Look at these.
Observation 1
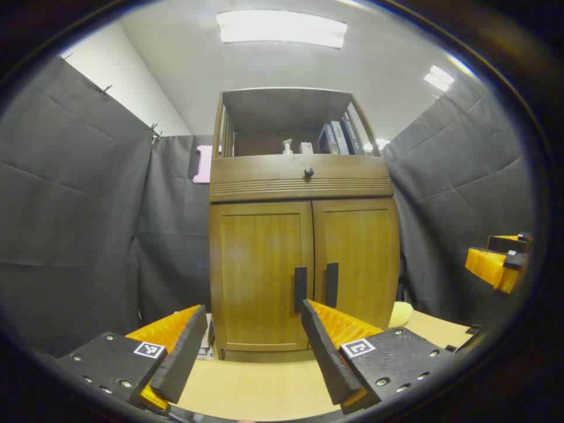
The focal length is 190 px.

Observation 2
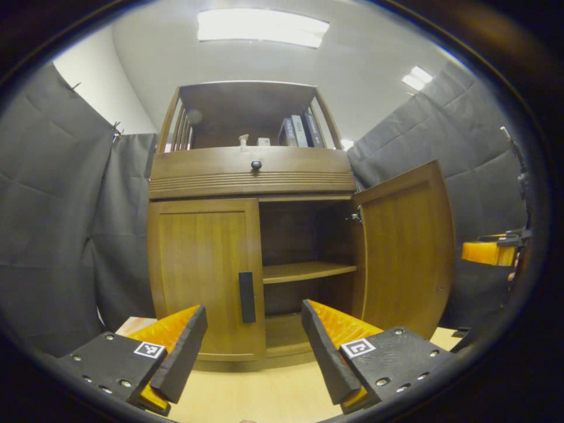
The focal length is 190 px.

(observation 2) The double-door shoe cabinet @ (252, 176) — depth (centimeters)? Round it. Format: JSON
{"result_cm": 49}
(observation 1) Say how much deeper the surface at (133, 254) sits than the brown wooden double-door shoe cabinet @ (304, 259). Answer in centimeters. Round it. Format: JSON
{"result_cm": 34}
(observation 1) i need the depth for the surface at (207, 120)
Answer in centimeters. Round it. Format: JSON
{"result_cm": 225}
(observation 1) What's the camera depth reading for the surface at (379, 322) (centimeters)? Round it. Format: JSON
{"result_cm": 50}
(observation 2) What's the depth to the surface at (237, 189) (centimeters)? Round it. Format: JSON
{"result_cm": 48}
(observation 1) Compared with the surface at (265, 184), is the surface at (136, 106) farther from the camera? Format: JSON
{"result": true}
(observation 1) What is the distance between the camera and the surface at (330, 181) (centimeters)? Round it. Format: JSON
{"result_cm": 54}
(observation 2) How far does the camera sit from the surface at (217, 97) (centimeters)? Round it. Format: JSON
{"result_cm": 70}
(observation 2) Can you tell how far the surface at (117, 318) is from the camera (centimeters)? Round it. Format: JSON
{"result_cm": 60}
